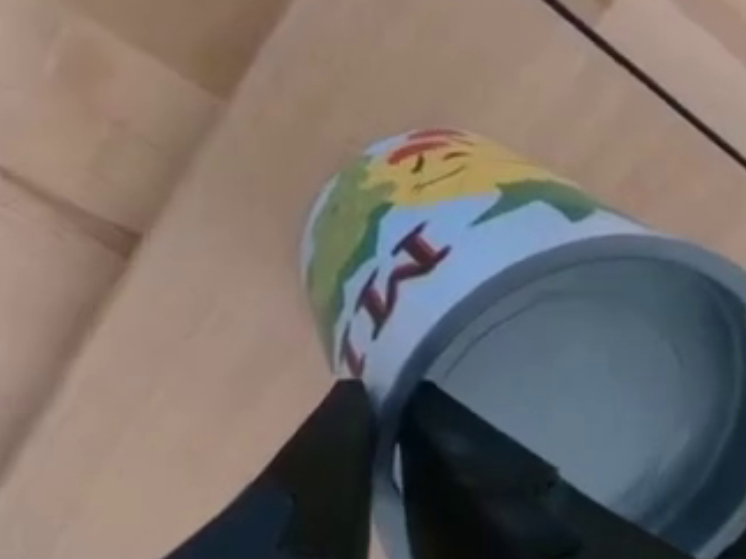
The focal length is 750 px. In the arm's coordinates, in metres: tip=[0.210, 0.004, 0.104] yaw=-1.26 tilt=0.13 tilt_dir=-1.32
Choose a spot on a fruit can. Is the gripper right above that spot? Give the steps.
Fruit can: at (557, 379)
Where the gripper would land: (307, 199)
Error right in the image ~ 0.028 m
Error up in the image ~ 0.001 m
Image right, in the arm's axes = (cos(yaw), sin(yaw)) = (cos(-1.26), sin(-1.26)) = (0.306, -0.952)
Image up, in the arm's axes = (-sin(yaw), cos(yaw)) = (0.952, 0.306)
Move = error right * image right + error up * image up = 0.028 * (0.306, -0.952) + 0.001 * (0.952, 0.306) = (0.010, -0.026) m
Target = tip + move = (0.210, 0.004) + (0.010, -0.026) = (0.220, -0.022) m
Distance to move = sqrt(0.010**2 + (-0.026)**2) = 0.028 m
Lined up (within 0.02 m)? 0.028 >= 0.02, so no
